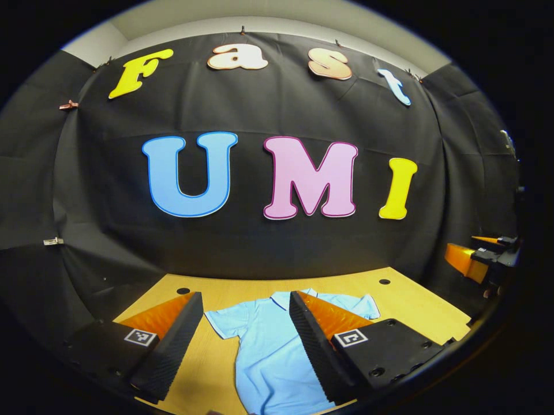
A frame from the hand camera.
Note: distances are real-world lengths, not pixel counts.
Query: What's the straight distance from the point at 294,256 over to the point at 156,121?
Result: 768 mm.
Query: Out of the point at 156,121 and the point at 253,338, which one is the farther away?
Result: The point at 156,121.
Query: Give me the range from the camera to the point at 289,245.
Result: 677 mm.
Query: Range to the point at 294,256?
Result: 694 mm.
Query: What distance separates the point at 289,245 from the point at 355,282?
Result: 348 mm.
